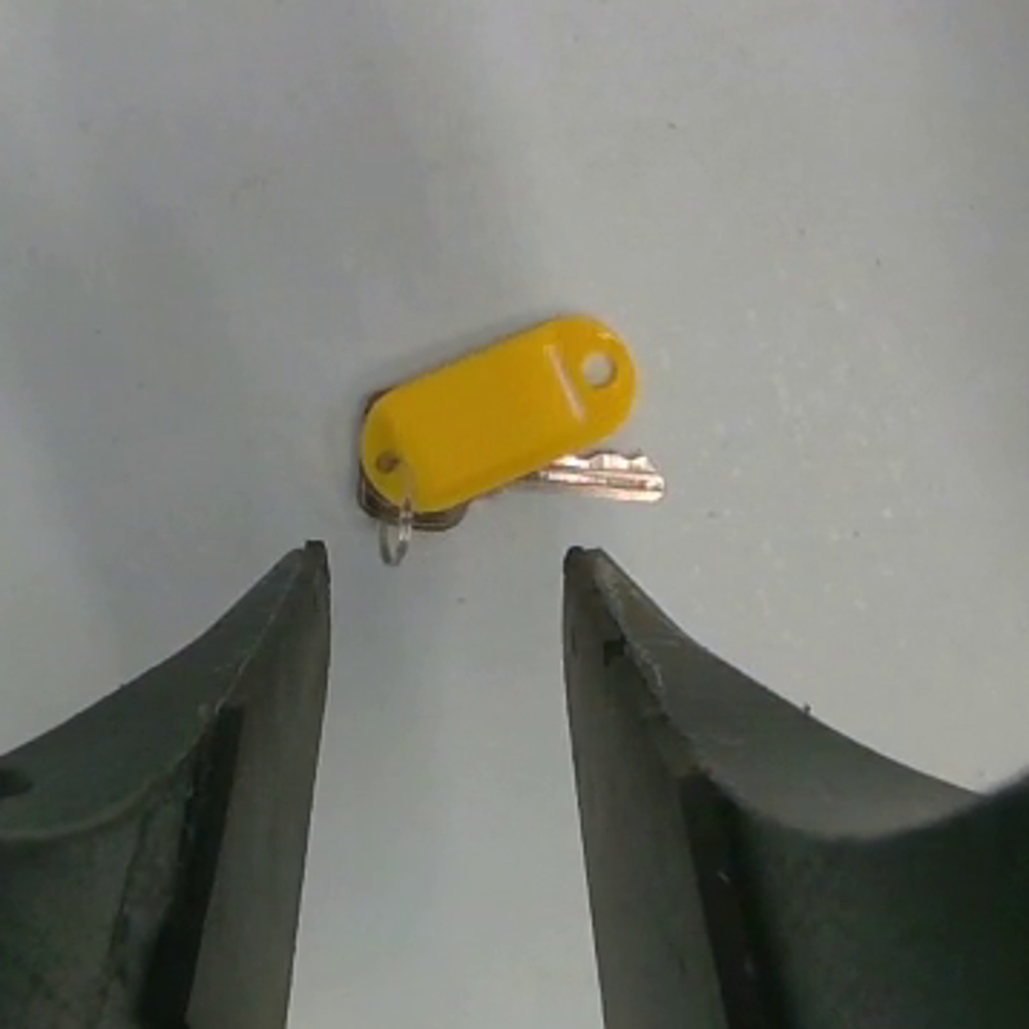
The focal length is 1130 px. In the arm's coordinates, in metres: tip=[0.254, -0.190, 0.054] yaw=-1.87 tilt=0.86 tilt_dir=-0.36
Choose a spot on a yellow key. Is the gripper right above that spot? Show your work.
Yellow key: at (501, 418)
Going straight down, the gripper lands at: (430, 545)
Error right in the image ≈ 0.012 m
Error up in the image ≈ 0.022 m
Image right, in the arm's axes = (cos(yaw), sin(yaw)) = (cos(-1.87), sin(-1.87)) = (-0.295, -0.956)
Image up, in the arm's axes = (-sin(yaw), cos(yaw)) = (0.956, -0.295)
Move = error right × image right + error up × image up = 0.012 × (-0.295, -0.956) + 0.022 × (0.956, -0.295) = (0.017, -0.018) m
Goal = tip + move = (0.254, -0.190) + (0.017, -0.018) = (0.271, -0.208) m
Distance to move = √(0.017² + (-0.018)²) = 0.025 m
Lined up (within 0.02 m)? 0.025 ≥ 0.02, so no
